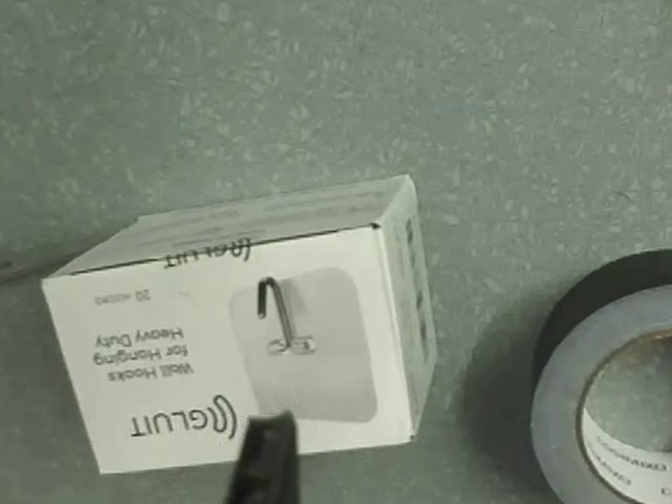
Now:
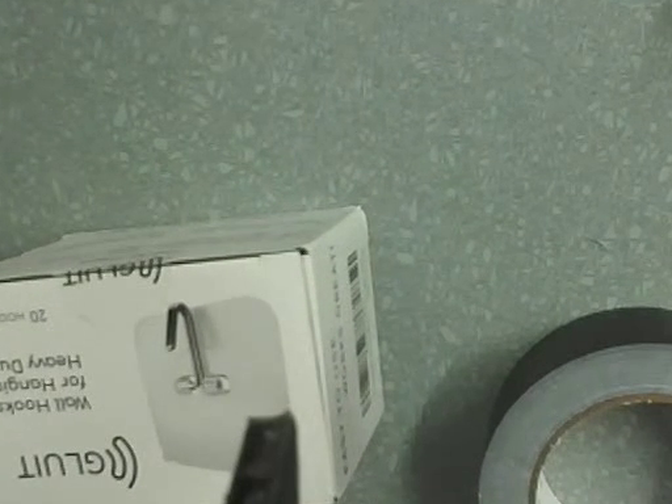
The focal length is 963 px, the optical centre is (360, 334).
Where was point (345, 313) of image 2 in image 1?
[407, 274]
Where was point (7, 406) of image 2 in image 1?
[118, 375]
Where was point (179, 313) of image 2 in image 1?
[268, 285]
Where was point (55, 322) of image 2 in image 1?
[158, 299]
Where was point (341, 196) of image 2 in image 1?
[390, 166]
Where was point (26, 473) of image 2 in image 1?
[138, 431]
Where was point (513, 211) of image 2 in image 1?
[547, 172]
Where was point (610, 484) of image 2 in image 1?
[643, 408]
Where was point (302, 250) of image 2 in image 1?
[374, 224]
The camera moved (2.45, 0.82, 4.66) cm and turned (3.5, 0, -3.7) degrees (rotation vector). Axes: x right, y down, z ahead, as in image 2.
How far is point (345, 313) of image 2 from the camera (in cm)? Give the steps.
Match in image 1: (407, 274)
Lens distortion: small
Corrected for the turn = (407, 274) rotated by (-3.5, 0, 3.7) degrees = (409, 336)
Parallax in x = 409 - 345 = 64 px
Pixels from centre = 409 - 360 = 49 px
Depth = (focal length * move right - pixels from centre * move ahead) / parallax = (963 * 2.45 - 49 * 4.66) / 64 = (2359.35 - 228.34) / 64 = 2131.01 / 64 = 33.3 cm
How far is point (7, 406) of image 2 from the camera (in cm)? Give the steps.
Match in image 1: (118, 375)
Lens distortion: small
Corrected for the turn = (118, 375) rotated by (-3.5, 0, 3.7) degrees = (113, 418)
Parallax in x = 113 - 7 = 106 px
Pixels from centre = 113 - 360 = -247 px
Depth = (focal length * move right - pixels from centre * move ahead) / parallax = (963 * 2.45 - (-247) * 4.66) / 106 = (2359.35 - (-1151.02)) / 106 = 3510.37 / 106 = 33.1 cm
